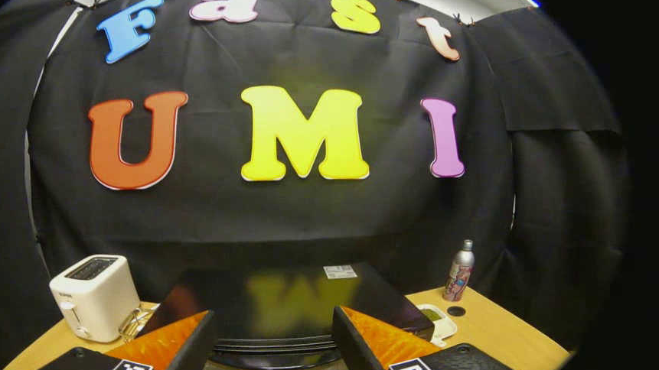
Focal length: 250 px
(1) What's the depth of the metal bottle located at (461, 271) in this frame? [centimeters]
Solution: 49.1
(2) From where this photo was taken, how far away is the spot at pixel (257, 318)? [centimeters]
Solution: 21.2
(3) Which of the two, the spot at pixel (149, 53) or the white toaster located at (94, 296), is further from the camera?
Solution: spot at pixel (149, 53)
(4) What is the distance between the camera and the compartment tray located at (439, 317)? [centimeters]
Solution: 41.7
(5) How do the spot at pixel (106, 263) and the black electric oven located at (279, 296) compare, which is closer to the camera?
Solution: black electric oven located at (279, 296)
(6) Let me check the distance from the white toaster located at (94, 296) to the compartment tray located at (439, 317). [centimeters]
Solution: 67.8
(7) I'd like the distance from the camera to the spot at pixel (113, 225). [centimeters]
Solution: 43.5
